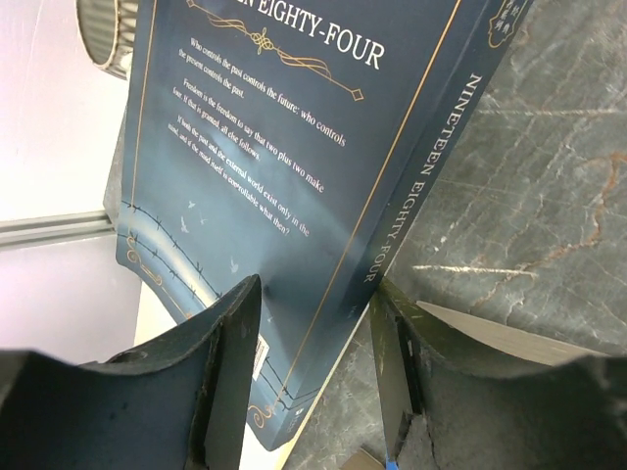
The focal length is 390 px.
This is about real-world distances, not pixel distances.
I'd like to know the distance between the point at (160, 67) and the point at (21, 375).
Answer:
16.9 centimetres
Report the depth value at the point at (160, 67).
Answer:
17.1 centimetres
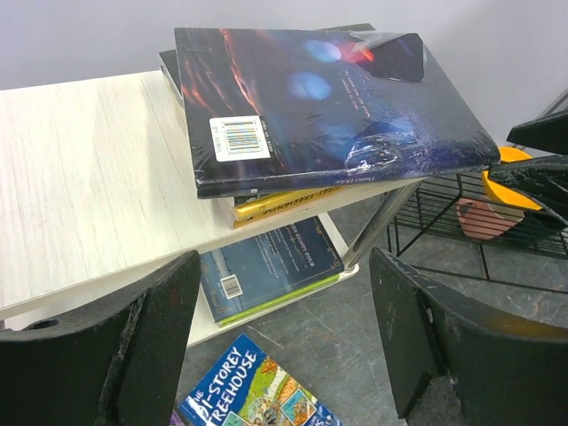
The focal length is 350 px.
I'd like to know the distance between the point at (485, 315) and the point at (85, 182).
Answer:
27.3 centimetres
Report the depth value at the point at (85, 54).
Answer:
53.7 centimetres
